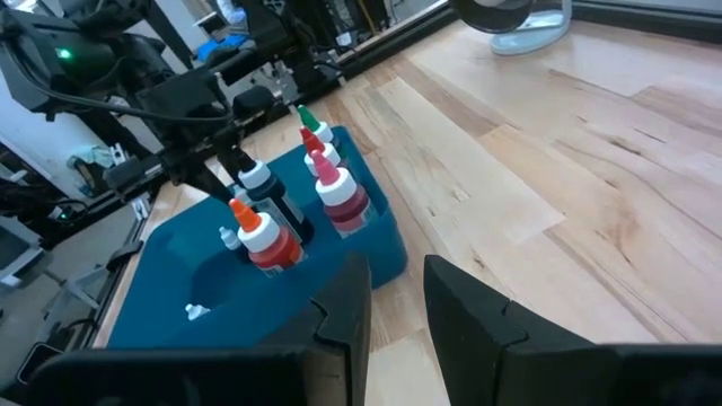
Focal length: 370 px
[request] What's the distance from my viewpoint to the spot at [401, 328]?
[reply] 26.7 centimeters.
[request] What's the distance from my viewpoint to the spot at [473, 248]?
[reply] 29.0 centimeters.
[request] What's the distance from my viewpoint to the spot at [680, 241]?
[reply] 22.6 centimeters.
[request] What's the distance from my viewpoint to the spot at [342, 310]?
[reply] 7.0 centimeters.
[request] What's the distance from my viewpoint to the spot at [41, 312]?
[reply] 227.0 centimeters.
